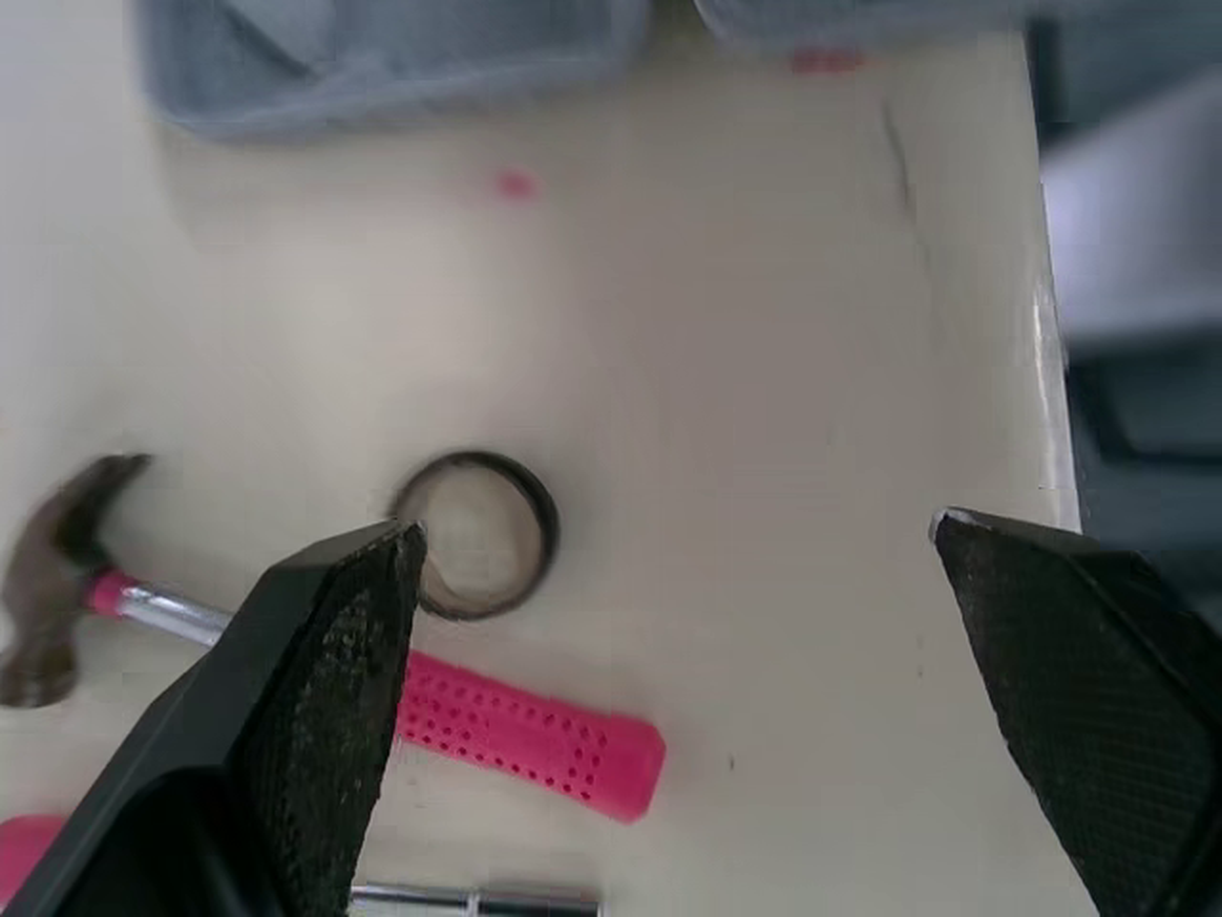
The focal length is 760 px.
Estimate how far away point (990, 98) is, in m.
0.17
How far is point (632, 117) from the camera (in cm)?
17.3
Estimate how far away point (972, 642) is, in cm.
9.7
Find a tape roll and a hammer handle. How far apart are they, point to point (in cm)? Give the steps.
Tape roll: at (485, 560), depth ≈ 18.0 cm
Hammer handle: at (516, 736), depth ≈ 17.0 cm
Difference across the image ≈ 3.9 cm
Depth difference = 18.0 - 17.0 = 1.0 cm
Straight-line distance = sqrt(difference across the image^2 + depth difference^2) = sqrt(3.9^2 + 1.0^2) = 4.0 cm
